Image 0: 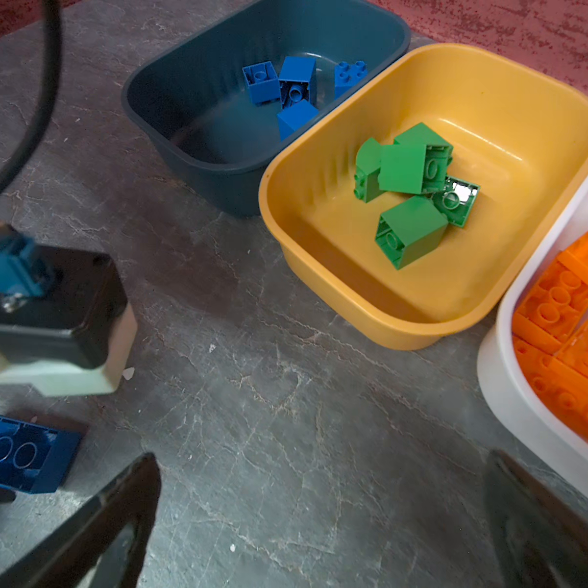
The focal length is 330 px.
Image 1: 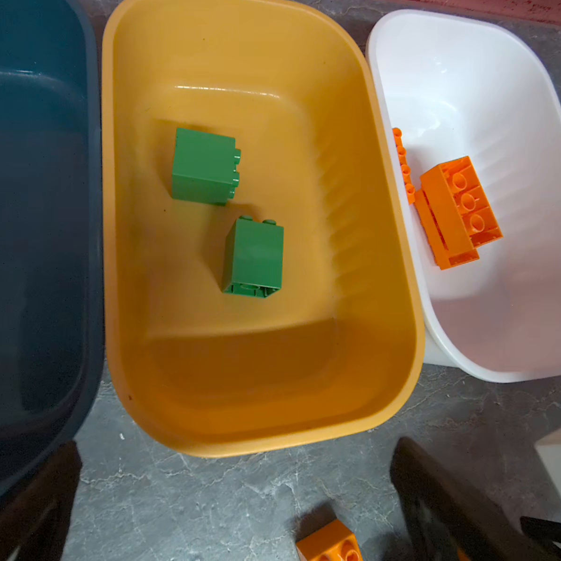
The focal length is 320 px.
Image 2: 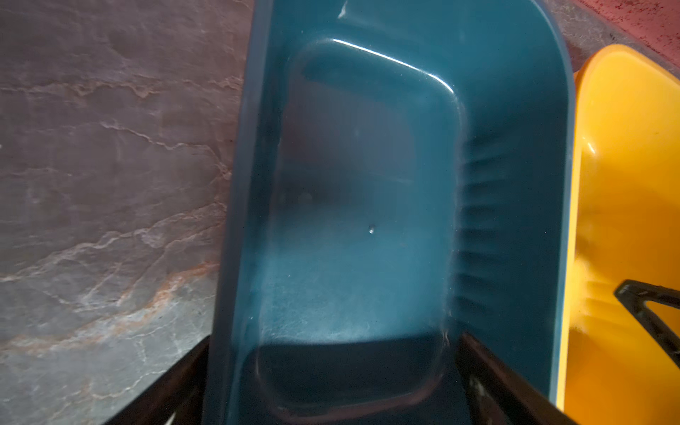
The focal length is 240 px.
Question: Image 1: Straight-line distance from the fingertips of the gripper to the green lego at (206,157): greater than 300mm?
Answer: no

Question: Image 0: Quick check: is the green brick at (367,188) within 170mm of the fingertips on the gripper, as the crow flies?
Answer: no

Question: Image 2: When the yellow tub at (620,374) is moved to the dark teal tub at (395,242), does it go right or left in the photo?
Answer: left

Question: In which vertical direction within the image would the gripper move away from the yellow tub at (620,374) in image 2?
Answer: up

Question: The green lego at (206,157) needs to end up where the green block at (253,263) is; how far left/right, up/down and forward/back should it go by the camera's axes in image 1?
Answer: right by 29mm, down by 63mm, back by 9mm

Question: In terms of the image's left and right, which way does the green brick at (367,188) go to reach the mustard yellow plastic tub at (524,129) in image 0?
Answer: right

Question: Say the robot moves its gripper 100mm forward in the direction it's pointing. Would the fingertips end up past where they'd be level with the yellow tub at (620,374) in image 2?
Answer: yes

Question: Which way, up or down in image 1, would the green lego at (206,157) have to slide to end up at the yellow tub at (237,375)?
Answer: down

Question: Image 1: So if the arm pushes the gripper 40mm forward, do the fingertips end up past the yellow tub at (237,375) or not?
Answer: no

